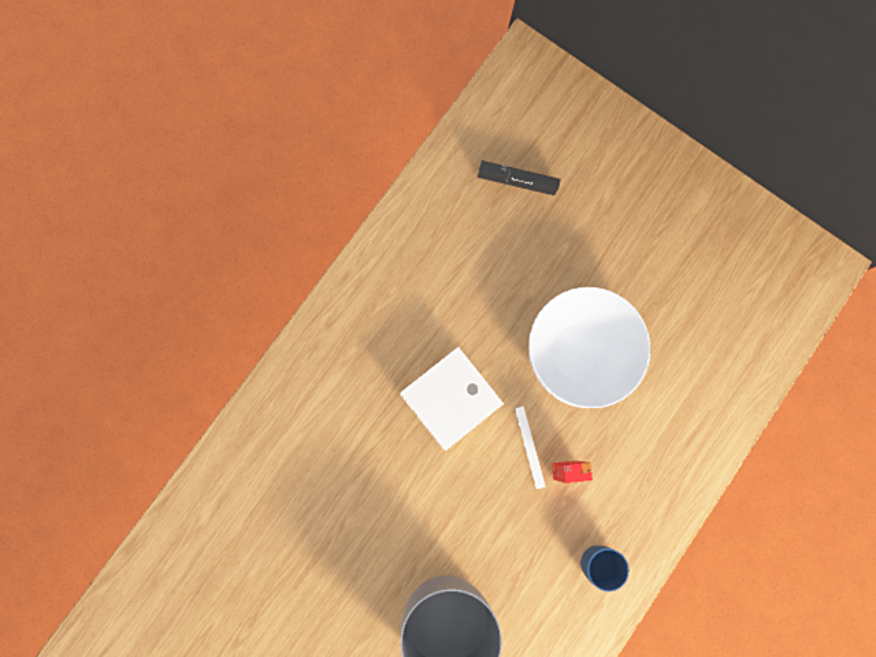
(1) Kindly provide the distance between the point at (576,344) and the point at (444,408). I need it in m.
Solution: approximately 0.226 m
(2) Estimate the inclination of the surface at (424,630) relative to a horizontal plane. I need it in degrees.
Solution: approximately 0 deg
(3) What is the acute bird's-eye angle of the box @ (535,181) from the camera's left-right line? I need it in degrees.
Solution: approximately 13 deg
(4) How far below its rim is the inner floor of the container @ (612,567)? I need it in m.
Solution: approximately 0.058 m
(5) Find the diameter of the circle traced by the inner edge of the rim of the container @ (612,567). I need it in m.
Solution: approximately 0.053 m
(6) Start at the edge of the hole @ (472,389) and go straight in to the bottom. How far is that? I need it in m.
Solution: approximately 0.018 m
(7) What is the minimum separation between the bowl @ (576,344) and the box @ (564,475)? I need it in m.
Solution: approximately 0.074 m
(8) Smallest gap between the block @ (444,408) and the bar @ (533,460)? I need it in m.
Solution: approximately 0.023 m
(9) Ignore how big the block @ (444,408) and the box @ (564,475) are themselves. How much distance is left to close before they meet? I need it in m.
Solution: approximately 0.112 m
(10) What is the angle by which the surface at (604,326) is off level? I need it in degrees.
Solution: approximately 34 deg
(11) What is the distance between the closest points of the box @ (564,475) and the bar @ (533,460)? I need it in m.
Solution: approximately 0.015 m
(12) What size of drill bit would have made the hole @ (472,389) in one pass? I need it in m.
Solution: approximately 0.017 m
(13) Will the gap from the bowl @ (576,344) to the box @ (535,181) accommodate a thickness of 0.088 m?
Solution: yep
